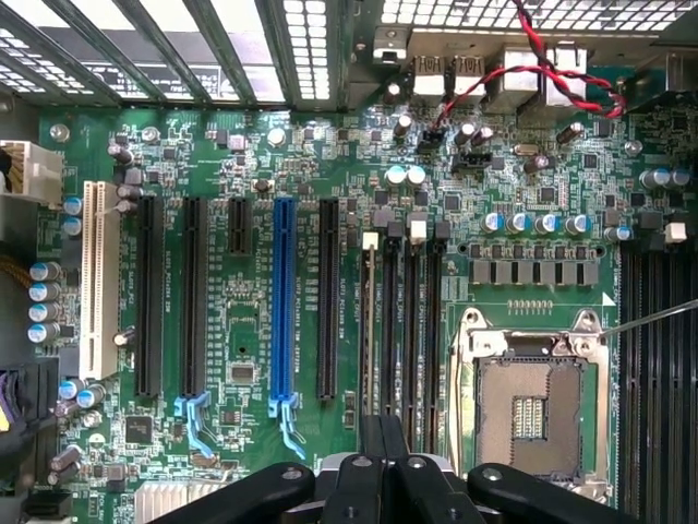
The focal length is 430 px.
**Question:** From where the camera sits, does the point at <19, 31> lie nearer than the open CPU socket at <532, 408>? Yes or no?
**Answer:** Yes.

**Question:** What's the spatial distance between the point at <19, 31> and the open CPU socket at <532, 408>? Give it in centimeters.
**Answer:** 25.2 cm.

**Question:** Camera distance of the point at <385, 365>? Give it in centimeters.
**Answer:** 20.1 cm.

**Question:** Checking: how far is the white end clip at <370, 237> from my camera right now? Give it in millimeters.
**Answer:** 183 mm.

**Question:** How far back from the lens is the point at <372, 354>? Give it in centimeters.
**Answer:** 20.1 cm.

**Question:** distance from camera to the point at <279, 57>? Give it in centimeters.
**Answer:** 15.3 cm.

